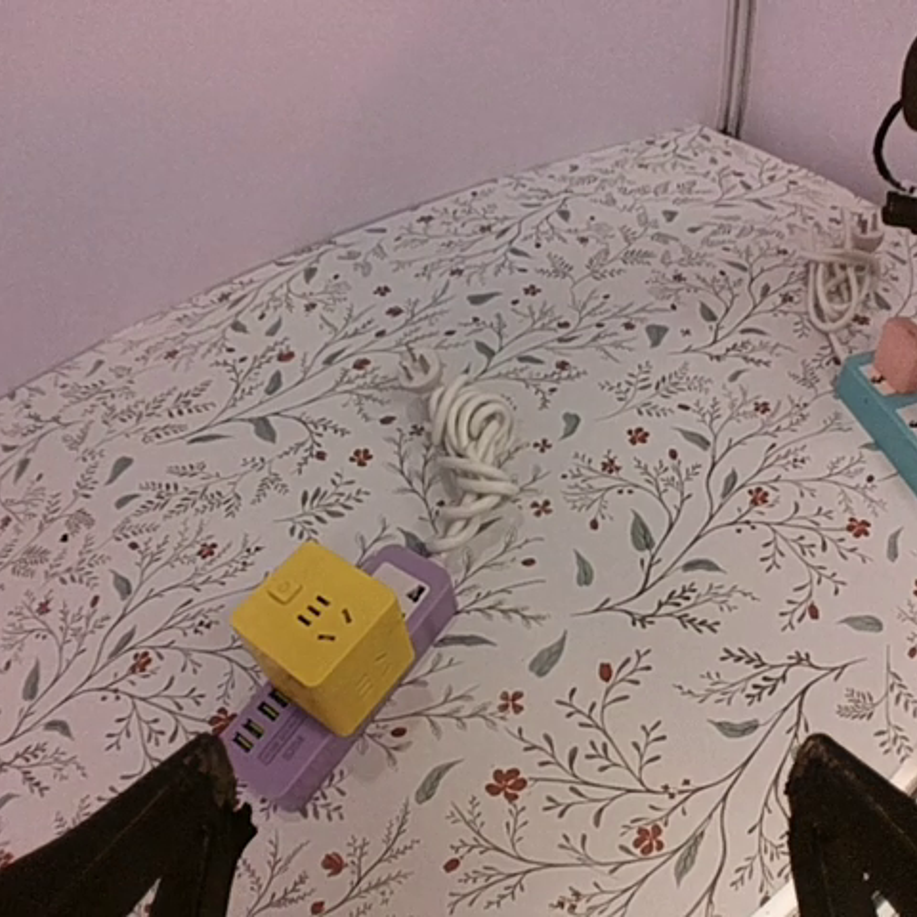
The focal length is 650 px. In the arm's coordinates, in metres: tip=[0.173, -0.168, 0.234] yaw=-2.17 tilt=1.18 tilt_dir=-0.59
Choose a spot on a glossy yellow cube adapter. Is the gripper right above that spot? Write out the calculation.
Glossy yellow cube adapter: pixel (327, 633)
Spot straight below the gripper: (523, 887)
Offset right in the picture ≈ -0.082 m
Offset up in the picture ≈ 0.098 m
Picture right, in the arm's axes = (cos(yaw), sin(yaw)) = (cos(-2.17), sin(-2.17)) = (-0.564, -0.826)
Picture up, in the arm's axes = (-sin(yaw), cos(yaw)) = (0.826, -0.564)
Move = offset right * picture right + offset up * picture up = -0.082 * (-0.564, -0.826) + 0.098 * (0.826, -0.564) = (0.127, 0.012) m
New position = tip + move = (0.173, -0.168) + (0.127, 0.012) = (0.300, -0.156) m
Distance to move = sqrt(0.127^2 + 0.012^2) = 0.128 m
Lined up (within 0.02 m)? 0.128 >= 0.02, so no
